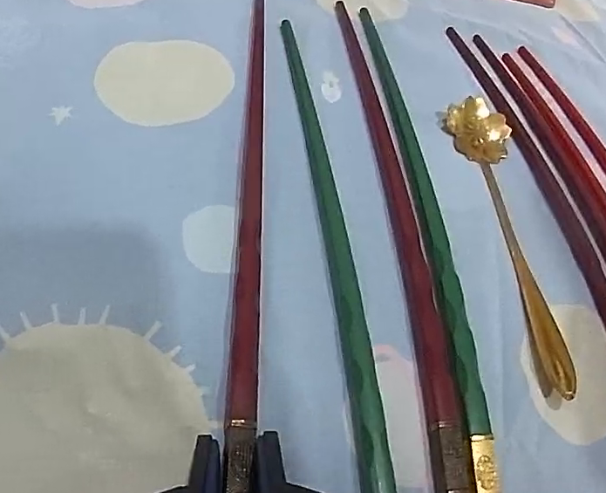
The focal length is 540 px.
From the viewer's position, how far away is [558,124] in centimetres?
21.6

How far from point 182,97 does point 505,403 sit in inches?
5.83

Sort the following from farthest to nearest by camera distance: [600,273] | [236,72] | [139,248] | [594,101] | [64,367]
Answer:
[594,101] → [236,72] → [600,273] → [139,248] → [64,367]

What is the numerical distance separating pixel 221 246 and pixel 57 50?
121 mm

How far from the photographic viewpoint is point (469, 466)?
12.5 cm

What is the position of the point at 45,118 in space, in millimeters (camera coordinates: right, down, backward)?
(-90, -48, -173)

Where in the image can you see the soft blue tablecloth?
(27,112)

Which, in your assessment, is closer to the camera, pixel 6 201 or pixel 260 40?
pixel 6 201

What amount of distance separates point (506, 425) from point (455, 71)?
0.158m

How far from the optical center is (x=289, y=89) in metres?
0.199

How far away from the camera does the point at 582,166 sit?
203 millimetres

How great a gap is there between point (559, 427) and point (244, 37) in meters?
0.187

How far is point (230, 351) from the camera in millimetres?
134

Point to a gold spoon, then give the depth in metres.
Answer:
[542, 324], 0.155 metres

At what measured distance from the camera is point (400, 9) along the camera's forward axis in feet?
0.824

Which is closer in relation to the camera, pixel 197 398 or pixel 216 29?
pixel 197 398

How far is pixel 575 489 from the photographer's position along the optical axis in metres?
0.127

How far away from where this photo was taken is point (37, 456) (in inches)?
4.31

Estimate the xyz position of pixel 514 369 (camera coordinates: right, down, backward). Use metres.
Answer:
(0.063, 0.034, -0.146)
